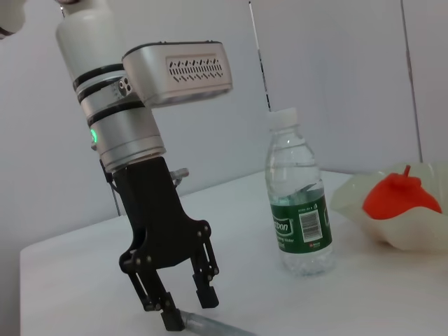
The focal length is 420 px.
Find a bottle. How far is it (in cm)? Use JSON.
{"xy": [299, 202], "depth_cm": 43.3}
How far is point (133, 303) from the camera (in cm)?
47.7
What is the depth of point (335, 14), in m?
0.756
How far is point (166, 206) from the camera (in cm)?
35.2
